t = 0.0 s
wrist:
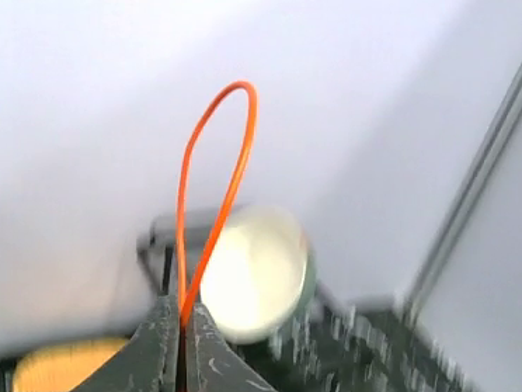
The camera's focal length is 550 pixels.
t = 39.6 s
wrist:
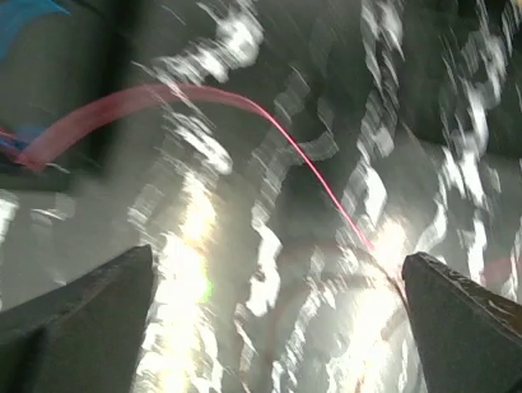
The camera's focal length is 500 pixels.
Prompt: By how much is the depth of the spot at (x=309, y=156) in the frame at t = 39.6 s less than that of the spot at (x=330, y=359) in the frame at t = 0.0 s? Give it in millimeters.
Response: 660 millimeters

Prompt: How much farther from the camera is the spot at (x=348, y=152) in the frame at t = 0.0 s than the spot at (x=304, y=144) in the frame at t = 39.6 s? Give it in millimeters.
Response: 546 millimeters

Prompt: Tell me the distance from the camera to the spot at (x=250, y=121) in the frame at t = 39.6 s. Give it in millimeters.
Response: 307 millimeters

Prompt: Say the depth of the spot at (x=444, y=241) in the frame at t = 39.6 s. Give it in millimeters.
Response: 302 millimeters

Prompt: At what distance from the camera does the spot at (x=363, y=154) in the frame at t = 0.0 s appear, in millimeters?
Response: 871 millimeters

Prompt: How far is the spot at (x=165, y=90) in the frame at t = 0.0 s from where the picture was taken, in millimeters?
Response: 652 millimeters

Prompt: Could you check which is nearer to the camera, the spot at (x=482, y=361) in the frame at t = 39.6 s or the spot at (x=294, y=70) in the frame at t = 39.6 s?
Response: the spot at (x=482, y=361) in the frame at t = 39.6 s

